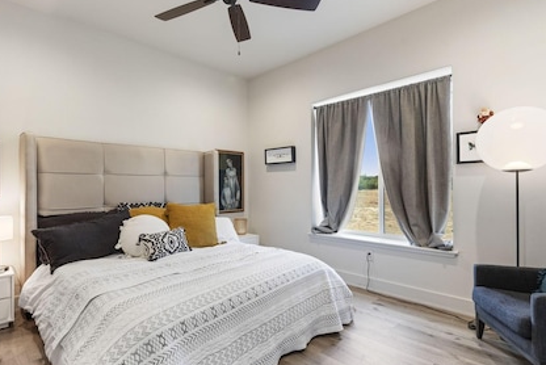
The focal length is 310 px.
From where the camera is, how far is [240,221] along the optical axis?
4.40m

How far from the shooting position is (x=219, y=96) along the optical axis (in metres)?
4.51

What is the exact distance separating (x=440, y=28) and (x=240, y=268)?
115 inches

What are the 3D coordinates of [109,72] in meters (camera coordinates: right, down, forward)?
(-1.86, -1.23, 3.31)

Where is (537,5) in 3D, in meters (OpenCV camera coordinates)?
(2.03, -1.37, 2.82)

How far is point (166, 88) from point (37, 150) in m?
1.71

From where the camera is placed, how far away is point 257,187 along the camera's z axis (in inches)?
188

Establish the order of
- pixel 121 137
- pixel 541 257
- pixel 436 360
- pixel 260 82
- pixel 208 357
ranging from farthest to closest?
1. pixel 260 82
2. pixel 121 137
3. pixel 541 257
4. pixel 436 360
5. pixel 208 357

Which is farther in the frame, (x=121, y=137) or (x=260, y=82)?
(x=260, y=82)

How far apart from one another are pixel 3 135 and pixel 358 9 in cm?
360

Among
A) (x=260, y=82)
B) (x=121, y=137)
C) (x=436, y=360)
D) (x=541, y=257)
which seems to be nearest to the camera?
(x=436, y=360)

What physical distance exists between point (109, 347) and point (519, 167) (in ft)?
9.52

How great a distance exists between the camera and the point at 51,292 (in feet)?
6.36

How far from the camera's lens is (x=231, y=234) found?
350cm

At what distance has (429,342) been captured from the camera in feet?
8.25

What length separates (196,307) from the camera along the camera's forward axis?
5.38 ft

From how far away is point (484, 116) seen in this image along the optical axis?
9.69 ft

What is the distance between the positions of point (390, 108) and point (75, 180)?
3.37 meters

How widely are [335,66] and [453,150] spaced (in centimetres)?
164

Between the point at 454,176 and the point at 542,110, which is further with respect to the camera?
the point at 454,176

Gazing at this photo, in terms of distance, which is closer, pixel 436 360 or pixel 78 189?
pixel 436 360

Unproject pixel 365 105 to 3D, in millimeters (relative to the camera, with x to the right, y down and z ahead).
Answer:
(1012, -864, 3766)

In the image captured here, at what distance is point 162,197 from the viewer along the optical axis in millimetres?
3549
